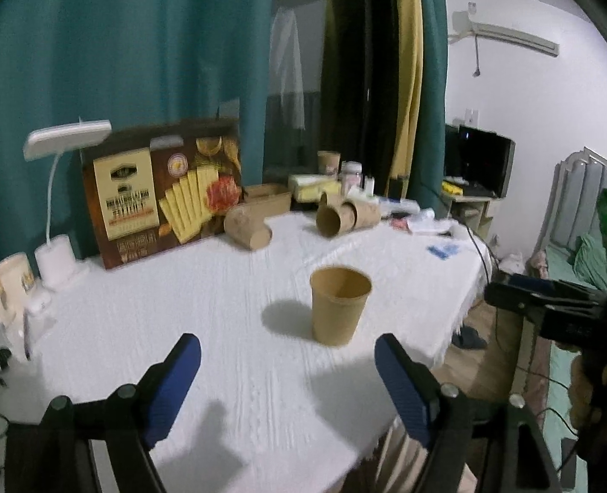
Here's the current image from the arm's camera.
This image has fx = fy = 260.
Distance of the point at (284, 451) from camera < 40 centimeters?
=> Yes
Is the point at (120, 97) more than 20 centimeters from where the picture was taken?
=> Yes
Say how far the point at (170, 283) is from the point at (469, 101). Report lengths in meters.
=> 2.467 meters
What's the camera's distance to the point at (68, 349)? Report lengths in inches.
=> 9.1 inches
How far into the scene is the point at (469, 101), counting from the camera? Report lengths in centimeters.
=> 165.7 centimeters
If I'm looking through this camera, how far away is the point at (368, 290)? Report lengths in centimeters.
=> 29.1 centimeters
